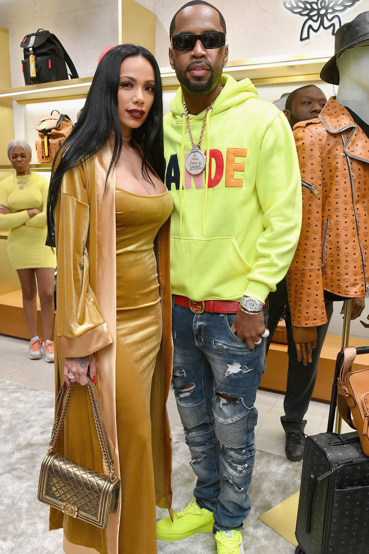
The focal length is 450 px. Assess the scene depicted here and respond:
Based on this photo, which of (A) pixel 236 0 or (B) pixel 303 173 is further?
(A) pixel 236 0

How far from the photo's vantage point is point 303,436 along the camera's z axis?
2494mm

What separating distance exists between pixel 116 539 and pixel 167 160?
1.31 metres

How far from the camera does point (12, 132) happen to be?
461 centimetres

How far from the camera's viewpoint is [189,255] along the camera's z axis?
5.11ft

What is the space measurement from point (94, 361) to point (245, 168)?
0.79m

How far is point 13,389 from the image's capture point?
3225mm

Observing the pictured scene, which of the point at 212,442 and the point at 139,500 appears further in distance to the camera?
the point at 212,442

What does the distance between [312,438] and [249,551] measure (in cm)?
58

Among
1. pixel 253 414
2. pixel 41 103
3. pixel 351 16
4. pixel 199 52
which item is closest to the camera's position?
pixel 199 52

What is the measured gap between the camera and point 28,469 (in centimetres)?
233

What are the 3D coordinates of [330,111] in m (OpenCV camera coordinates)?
(0.56, -0.63, 1.74)

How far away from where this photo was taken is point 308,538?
5.50 ft

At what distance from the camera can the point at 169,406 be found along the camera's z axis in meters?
3.11

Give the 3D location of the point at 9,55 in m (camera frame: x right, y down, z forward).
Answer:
(-1.78, -2.26, 4.50)

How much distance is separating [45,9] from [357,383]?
4.34m

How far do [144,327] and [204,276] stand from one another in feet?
0.89

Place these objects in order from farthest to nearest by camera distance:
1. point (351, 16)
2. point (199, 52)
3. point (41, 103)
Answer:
point (41, 103), point (351, 16), point (199, 52)

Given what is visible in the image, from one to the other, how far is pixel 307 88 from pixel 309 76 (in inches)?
30.9

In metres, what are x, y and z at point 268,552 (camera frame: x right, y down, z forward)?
(0.34, 1.11, 1.83)

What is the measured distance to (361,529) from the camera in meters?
1.58

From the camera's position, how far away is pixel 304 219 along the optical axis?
172 centimetres
